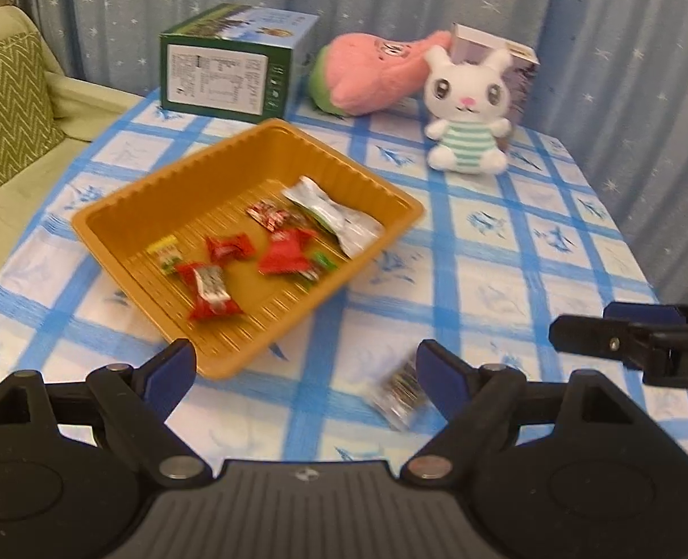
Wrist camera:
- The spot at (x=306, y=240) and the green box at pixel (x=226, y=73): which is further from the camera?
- the green box at pixel (x=226, y=73)
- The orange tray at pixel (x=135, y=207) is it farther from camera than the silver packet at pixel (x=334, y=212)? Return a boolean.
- false
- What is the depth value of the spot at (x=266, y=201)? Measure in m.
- 0.451 metres
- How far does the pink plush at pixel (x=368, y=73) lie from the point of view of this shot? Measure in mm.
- 584 millimetres
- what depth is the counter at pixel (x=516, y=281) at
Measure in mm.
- 467 millimetres
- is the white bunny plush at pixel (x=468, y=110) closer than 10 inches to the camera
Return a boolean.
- false
